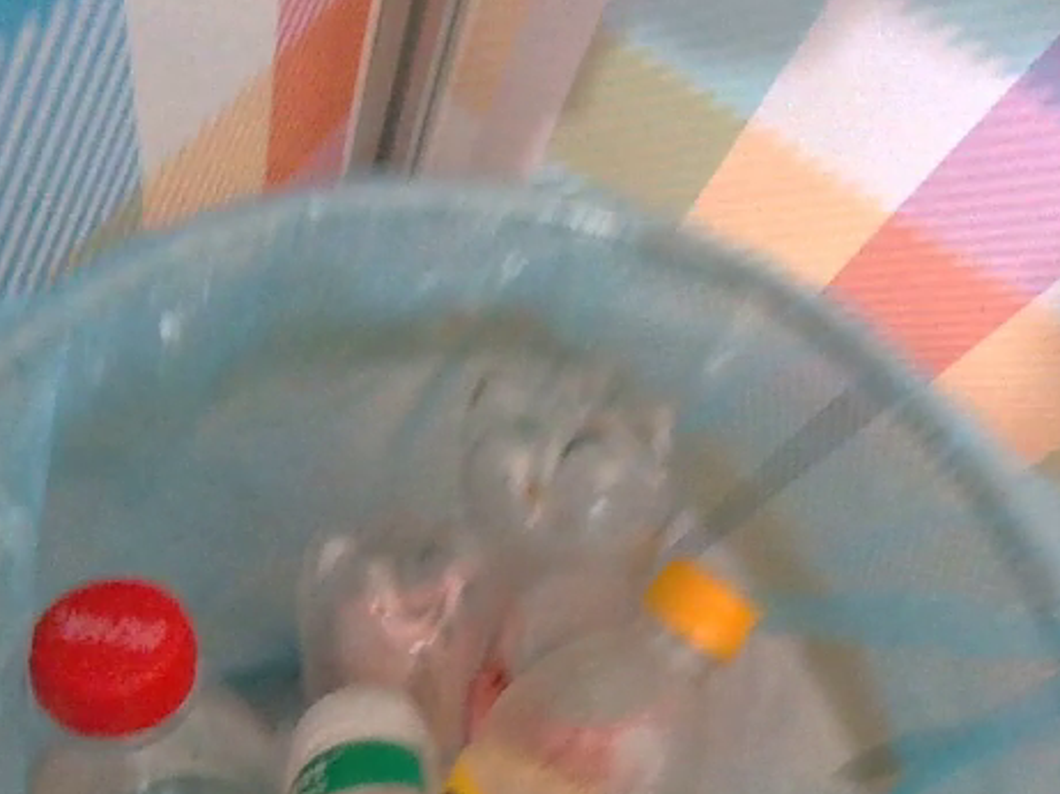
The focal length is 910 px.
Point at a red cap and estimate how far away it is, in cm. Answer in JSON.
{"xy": [113, 657], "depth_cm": 17.7}
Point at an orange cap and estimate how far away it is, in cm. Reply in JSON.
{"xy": [702, 608], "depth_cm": 24.1}
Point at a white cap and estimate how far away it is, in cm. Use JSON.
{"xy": [359, 716], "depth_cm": 24.0}
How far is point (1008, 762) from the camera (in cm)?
23.2
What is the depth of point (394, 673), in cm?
25.2
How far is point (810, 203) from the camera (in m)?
0.473
